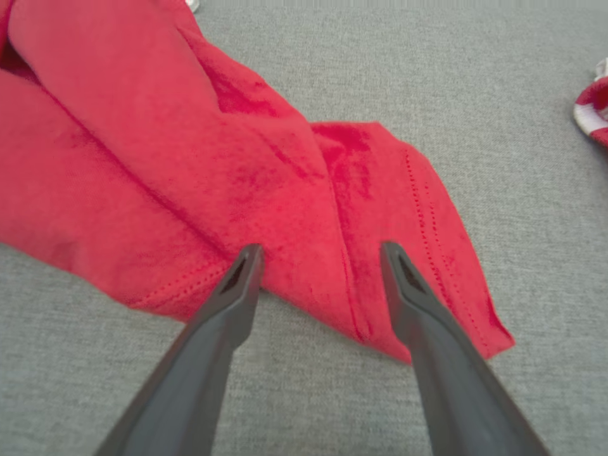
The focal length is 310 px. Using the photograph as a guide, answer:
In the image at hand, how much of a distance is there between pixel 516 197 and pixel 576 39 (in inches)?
6.98

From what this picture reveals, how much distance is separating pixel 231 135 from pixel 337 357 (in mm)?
87

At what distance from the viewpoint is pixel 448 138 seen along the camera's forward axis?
0.158 meters

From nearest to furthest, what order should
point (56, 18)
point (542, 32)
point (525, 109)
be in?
point (56, 18)
point (525, 109)
point (542, 32)

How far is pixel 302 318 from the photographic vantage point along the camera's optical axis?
11.6cm

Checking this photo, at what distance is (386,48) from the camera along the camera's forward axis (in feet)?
0.638

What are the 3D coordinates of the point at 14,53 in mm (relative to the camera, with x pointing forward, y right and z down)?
(136, -131, -79)

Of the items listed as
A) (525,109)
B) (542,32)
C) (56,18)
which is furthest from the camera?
(542,32)

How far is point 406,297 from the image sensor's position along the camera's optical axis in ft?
0.271

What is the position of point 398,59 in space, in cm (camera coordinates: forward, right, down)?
(18.9, 5.8, -10.3)

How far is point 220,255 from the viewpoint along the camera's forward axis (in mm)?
112

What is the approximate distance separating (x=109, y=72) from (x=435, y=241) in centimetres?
13.8

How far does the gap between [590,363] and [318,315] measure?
104 mm

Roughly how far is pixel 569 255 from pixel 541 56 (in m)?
0.152

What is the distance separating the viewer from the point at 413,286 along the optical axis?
0.289 feet

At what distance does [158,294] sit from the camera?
4.08 inches

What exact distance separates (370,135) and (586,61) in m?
0.196

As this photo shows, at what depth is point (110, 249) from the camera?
4.12 inches

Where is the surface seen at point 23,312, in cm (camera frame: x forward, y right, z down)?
(11.5, -10.5, 3.2)

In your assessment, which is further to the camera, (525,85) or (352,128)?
(525,85)

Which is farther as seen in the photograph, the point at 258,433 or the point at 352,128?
the point at 352,128

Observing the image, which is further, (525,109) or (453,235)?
(525,109)

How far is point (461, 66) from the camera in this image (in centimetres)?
18.9
